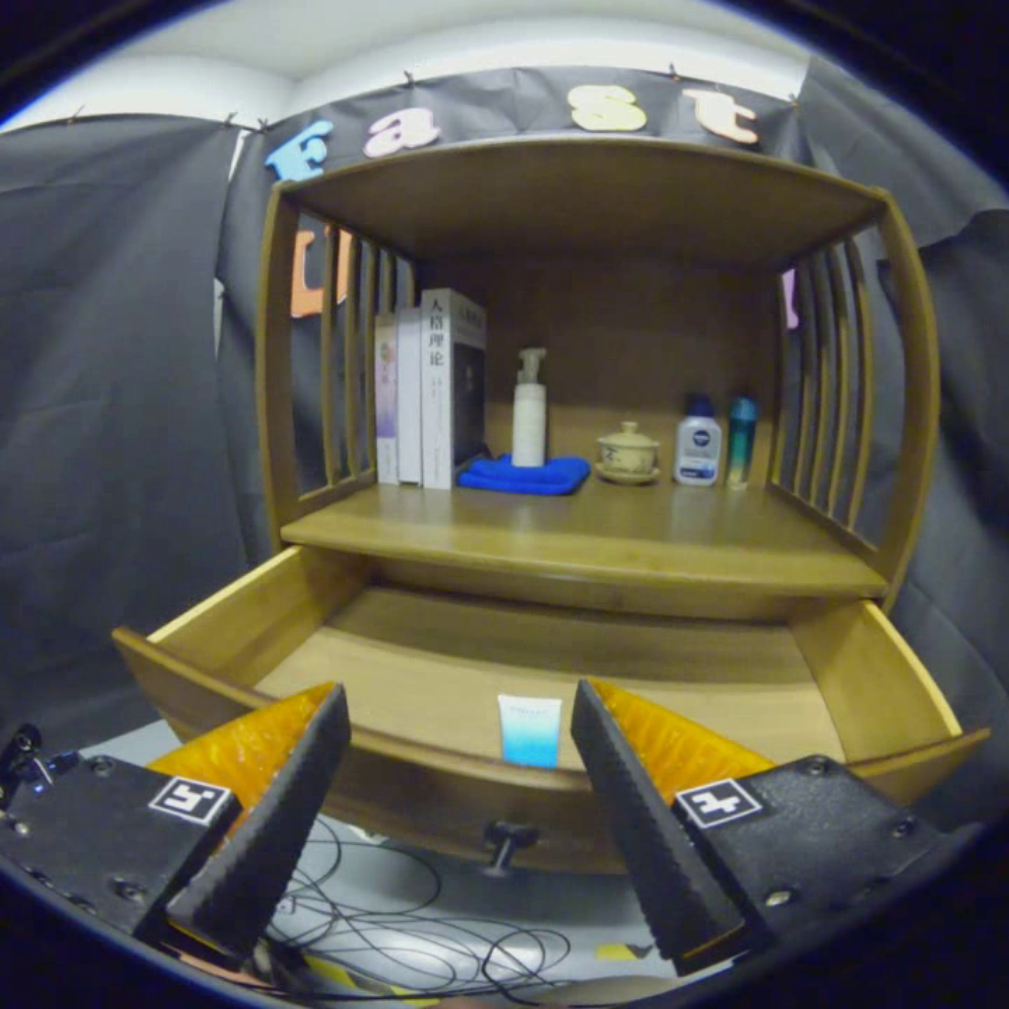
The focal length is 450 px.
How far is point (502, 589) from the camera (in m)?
0.485
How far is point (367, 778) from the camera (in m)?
0.164
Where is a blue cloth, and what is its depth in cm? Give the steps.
Position in the image: (555, 478)
Opposite edges: (460, 474), (586, 476)
Span in pixels = √((586 − 460)² + (476 − 474)²) = 126 px
Physical span ≈ 15.1 cm
Depth = focal length × physical span ÷ span in pixels = 450 × 15.1 ÷ 126 = 53.9 cm
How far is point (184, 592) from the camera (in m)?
1.077
